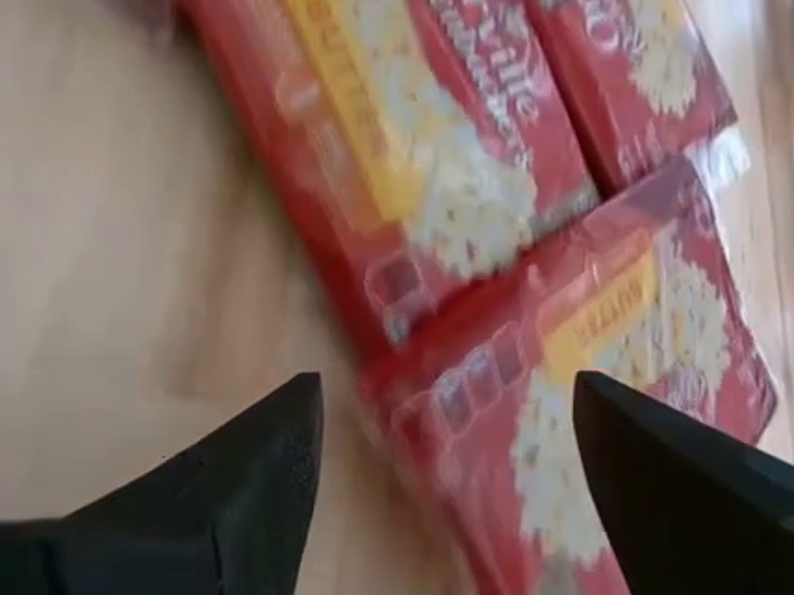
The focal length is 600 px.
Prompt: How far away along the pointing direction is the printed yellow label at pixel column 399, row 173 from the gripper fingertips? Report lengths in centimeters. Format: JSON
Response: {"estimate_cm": 4.3}

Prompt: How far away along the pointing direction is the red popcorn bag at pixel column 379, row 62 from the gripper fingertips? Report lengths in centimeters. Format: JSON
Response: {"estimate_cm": 5.2}

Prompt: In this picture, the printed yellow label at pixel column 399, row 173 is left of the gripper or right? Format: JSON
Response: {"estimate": "left"}

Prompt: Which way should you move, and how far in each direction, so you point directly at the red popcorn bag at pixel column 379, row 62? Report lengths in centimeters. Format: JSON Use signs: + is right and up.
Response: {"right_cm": -1.5, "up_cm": 5.7}

